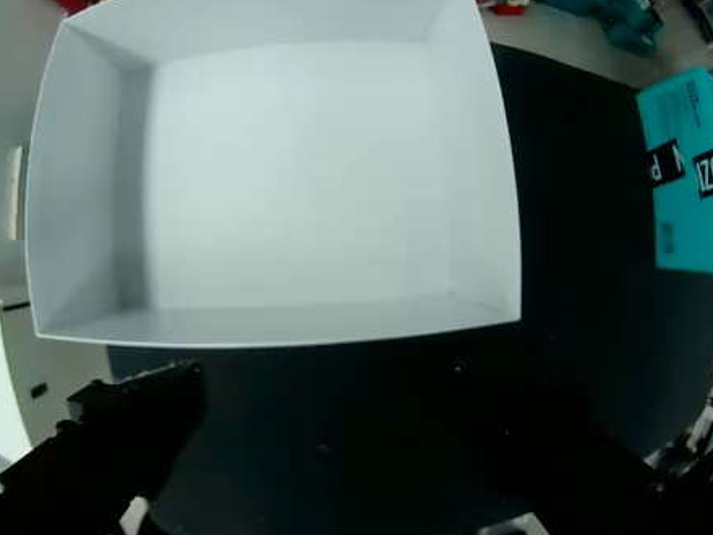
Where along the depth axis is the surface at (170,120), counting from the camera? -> I'd estimate 12.4 inches.
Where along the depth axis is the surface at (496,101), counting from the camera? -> I'd estimate 8.3 inches.
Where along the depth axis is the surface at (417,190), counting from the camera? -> I'd estimate 13.7 inches.
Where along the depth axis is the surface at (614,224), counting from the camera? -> I'd estimate 14.9 inches.
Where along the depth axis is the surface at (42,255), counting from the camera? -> I'd estimate 7.9 inches.
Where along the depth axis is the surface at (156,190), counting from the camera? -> I'd estimate 12.6 inches.
